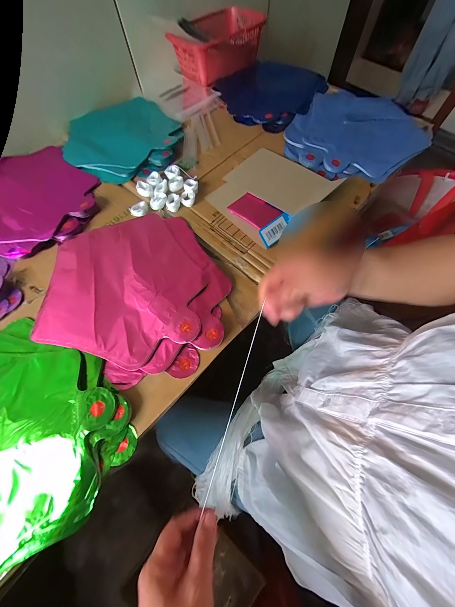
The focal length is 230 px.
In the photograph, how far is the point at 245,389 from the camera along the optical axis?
0.674 m

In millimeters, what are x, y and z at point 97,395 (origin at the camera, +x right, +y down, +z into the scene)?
(-148, 105, 265)

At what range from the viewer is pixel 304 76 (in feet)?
1.713

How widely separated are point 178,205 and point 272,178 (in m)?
0.204

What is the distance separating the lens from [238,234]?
0.376m

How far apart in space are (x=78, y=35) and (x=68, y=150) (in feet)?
0.850

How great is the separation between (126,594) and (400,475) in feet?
2.325

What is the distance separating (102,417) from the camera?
0.846ft

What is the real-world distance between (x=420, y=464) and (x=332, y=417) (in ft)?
0.403

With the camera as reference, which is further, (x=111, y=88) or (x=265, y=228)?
(x=111, y=88)

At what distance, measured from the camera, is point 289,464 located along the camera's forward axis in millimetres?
309

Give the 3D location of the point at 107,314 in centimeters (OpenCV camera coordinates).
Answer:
(-16.2, 1.5, 31.3)

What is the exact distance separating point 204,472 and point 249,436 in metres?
0.105

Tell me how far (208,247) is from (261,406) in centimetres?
29.0

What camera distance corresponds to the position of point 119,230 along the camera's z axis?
0.371 metres

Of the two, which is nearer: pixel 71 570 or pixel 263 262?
pixel 263 262

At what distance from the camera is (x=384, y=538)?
171 mm

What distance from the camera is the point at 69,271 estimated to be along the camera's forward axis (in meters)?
0.345

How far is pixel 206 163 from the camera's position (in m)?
0.444

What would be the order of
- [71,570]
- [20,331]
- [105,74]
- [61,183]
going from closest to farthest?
1. [20,331]
2. [61,183]
3. [105,74]
4. [71,570]

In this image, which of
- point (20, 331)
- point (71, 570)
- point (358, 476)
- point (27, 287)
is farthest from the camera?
point (71, 570)

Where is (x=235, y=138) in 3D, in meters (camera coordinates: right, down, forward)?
(0.016, -0.335, 0.472)

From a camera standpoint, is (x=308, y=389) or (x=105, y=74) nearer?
(x=308, y=389)
